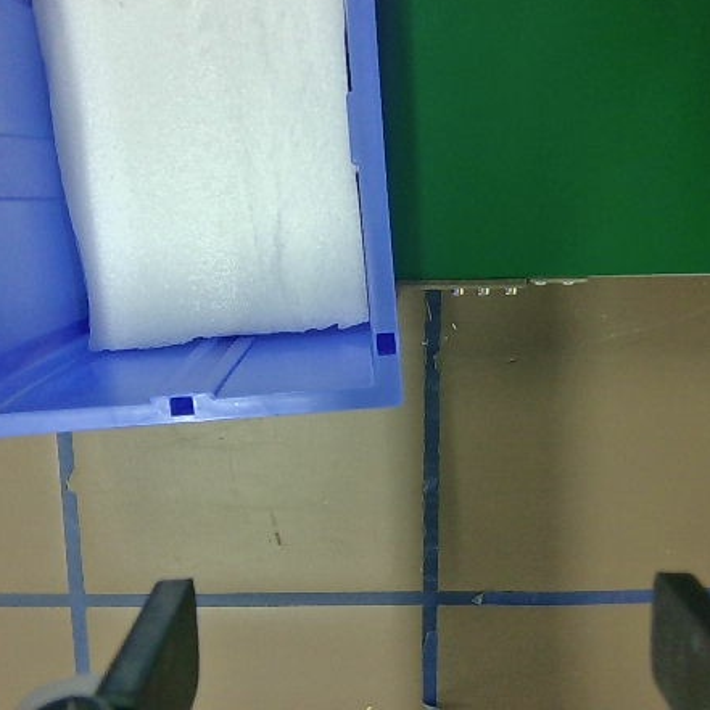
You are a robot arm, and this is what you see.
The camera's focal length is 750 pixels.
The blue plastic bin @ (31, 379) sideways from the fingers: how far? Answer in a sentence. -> In the left-right direction, the blue plastic bin @ (31, 379) is displaced from the claw by 18.0 centimetres to the left.
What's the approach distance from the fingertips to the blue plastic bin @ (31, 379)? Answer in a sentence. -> Depth-wise, along the approach, the blue plastic bin @ (31, 379) lies in front of the fingers by 21.6 centimetres.
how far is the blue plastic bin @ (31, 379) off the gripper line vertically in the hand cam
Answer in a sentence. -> The tool-frame vertical offset from the gripper line to the blue plastic bin @ (31, 379) comes out to 0.6 centimetres up.
